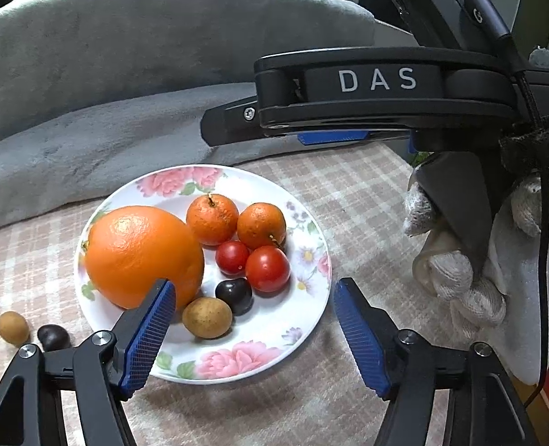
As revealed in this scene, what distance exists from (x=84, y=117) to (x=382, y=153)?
15.33 inches

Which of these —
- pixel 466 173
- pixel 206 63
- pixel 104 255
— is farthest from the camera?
pixel 206 63

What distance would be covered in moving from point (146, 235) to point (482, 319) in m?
0.173

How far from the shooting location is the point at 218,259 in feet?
0.638

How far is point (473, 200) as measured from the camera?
95mm

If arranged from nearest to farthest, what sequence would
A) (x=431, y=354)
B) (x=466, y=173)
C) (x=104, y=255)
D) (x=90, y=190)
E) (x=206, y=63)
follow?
(x=431, y=354) < (x=466, y=173) < (x=104, y=255) < (x=90, y=190) < (x=206, y=63)

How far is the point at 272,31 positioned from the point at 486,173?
0.276 metres

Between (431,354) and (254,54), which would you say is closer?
(431,354)

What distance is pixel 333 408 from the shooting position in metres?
0.149

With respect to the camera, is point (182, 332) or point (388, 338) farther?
point (182, 332)

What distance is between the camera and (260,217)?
0.644 ft

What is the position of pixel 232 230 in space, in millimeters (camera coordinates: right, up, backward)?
(-31, -6, -207)

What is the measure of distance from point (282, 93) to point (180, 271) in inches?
4.44

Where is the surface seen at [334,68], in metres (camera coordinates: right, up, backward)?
(0.016, 0.039, -0.062)

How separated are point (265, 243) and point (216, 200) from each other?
5.0cm

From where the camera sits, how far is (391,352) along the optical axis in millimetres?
68

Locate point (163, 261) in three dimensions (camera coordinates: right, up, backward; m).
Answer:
(-0.058, -0.021, -0.137)

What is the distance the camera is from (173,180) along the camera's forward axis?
227mm

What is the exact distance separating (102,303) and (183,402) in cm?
7.9

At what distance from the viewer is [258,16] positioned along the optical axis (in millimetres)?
239

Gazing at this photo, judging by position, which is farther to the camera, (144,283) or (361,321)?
(144,283)

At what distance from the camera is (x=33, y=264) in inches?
6.58

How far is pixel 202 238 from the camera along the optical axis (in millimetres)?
203
